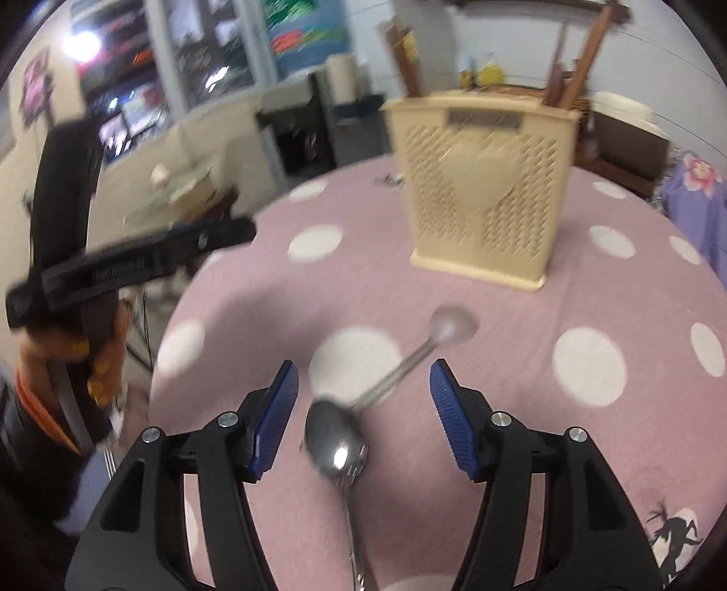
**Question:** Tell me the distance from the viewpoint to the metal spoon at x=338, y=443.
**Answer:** ~137 mm

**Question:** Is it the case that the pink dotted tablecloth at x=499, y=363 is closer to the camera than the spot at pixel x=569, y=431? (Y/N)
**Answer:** N

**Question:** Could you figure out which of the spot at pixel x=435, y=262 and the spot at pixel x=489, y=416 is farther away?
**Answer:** the spot at pixel x=435, y=262

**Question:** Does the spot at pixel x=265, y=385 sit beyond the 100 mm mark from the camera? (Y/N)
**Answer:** Y

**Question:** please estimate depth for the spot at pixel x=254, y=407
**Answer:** ~81 mm

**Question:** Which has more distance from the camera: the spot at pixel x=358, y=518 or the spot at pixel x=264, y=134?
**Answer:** the spot at pixel x=264, y=134

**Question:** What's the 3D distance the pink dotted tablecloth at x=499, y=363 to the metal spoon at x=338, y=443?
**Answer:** ~122 mm

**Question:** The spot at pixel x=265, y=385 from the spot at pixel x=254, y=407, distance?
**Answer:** ~132 mm

